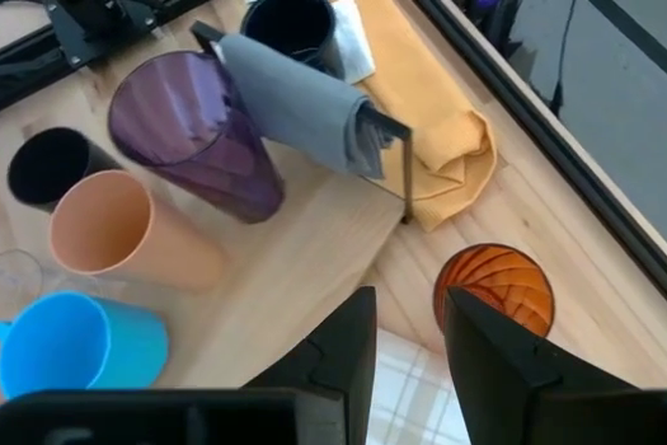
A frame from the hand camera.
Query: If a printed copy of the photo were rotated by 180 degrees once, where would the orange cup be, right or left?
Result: right
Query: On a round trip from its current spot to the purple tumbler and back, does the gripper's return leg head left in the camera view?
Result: no
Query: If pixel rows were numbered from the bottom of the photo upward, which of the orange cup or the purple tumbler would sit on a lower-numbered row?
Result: the orange cup
